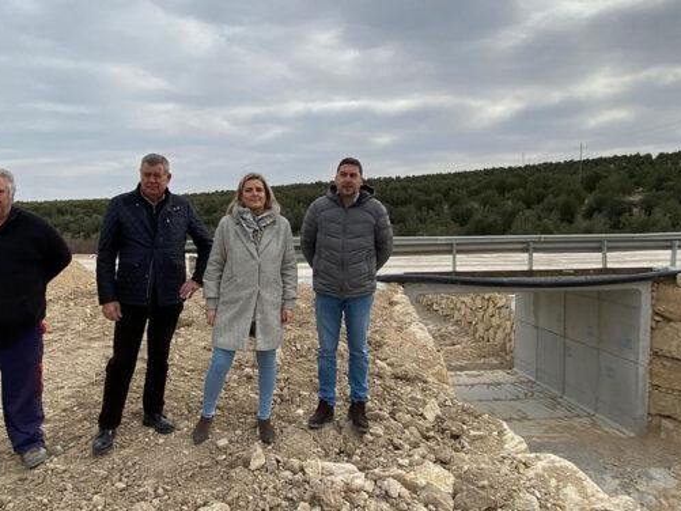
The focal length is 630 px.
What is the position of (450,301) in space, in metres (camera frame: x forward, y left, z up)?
(23.71, -4.09, -1.70)

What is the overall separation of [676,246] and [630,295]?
4.52 feet

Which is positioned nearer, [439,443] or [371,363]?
[439,443]

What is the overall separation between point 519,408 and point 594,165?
42.8m

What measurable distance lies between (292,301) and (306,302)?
4573 mm

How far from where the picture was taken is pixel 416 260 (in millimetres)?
14847

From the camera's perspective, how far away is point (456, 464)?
15.3ft

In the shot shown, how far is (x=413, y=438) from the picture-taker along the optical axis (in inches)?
194

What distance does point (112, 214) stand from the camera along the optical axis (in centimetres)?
408

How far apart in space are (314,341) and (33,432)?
358cm

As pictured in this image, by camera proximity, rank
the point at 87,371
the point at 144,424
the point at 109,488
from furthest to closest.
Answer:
the point at 87,371 > the point at 144,424 > the point at 109,488

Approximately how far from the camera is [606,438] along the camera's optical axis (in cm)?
1210

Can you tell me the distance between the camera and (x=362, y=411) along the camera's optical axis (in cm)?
483

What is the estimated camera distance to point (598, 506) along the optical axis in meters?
4.50

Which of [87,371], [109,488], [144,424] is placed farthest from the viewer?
[87,371]

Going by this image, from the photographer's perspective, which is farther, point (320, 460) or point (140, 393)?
point (140, 393)

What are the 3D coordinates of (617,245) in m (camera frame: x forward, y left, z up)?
(12.80, -5.49, 0.20)

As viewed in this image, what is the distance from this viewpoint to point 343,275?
4.60 meters

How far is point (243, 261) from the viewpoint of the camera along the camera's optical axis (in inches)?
163

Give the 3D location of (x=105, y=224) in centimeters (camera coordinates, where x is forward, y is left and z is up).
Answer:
(407, 155, 20)

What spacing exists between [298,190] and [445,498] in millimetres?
41949

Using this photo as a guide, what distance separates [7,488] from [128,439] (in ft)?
2.68

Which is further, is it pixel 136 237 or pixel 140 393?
pixel 140 393
